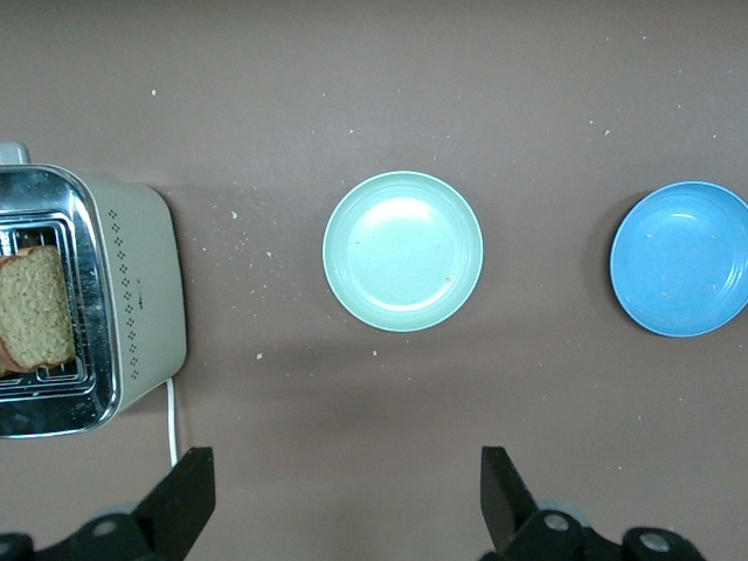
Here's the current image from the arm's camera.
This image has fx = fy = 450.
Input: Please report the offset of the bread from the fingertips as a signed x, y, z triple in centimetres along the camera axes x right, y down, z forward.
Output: (-28.9, -3.9, 22.8)
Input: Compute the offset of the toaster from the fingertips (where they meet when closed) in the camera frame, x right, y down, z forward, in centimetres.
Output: (-24.2, -11.7, 26.0)
